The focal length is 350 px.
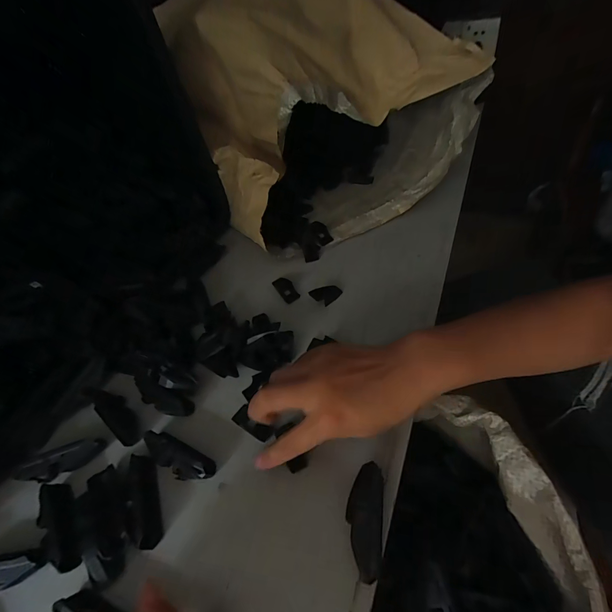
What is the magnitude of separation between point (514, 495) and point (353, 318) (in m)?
0.22

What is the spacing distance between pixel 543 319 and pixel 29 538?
44.5cm

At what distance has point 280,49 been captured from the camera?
15.28 inches

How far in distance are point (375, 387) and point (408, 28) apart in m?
0.45

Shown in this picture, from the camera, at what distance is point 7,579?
27.5 cm

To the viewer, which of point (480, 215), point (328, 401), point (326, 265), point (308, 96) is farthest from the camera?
point (480, 215)

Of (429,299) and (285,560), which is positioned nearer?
(285,560)

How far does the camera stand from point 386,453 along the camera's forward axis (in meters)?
0.29

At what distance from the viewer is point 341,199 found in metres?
0.53

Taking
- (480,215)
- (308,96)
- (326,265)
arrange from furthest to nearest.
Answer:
1. (480,215)
2. (326,265)
3. (308,96)

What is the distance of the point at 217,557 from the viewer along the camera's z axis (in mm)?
274

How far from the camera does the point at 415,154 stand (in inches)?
20.93

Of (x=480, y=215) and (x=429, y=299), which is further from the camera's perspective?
(x=480, y=215)

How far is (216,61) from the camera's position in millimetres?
421

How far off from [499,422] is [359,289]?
0.649 ft

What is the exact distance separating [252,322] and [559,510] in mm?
325

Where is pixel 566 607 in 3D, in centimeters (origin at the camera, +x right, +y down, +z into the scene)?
(21.0, 24.2, 28.2)

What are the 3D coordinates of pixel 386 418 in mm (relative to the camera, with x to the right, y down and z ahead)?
(60, 83, 259)

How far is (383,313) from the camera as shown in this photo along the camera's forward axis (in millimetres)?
393

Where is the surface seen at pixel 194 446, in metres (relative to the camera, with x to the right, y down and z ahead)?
(-0.100, 0.126, 0.327)

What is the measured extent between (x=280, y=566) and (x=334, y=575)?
0.134 ft

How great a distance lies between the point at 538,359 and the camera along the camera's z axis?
28.5cm

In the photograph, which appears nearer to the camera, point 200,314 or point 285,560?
point 285,560
